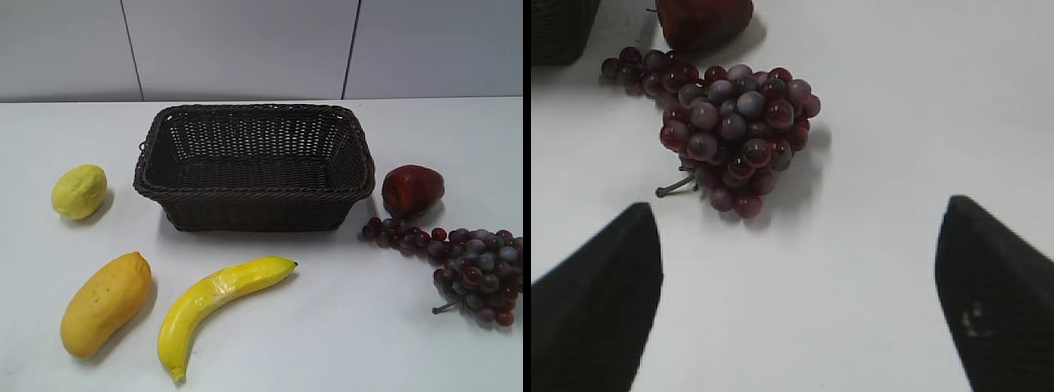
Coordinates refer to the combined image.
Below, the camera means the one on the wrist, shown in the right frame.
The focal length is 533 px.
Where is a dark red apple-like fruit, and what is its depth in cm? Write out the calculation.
Position in the image: (702, 2)
Opposite edges: (654, 11), (752, 2)
Span in the image = √((752 - 654)² + (11 - 2)²) = 98 px
True span ≈ 8.2 cm
Distance = focal length · true span / span in the image = 533 · 8.2 / 98 = 44.6 cm
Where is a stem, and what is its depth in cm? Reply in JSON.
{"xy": [676, 186], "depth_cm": 38.7}
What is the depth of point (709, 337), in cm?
32.7
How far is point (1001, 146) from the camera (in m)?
0.400
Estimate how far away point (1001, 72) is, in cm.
44.6
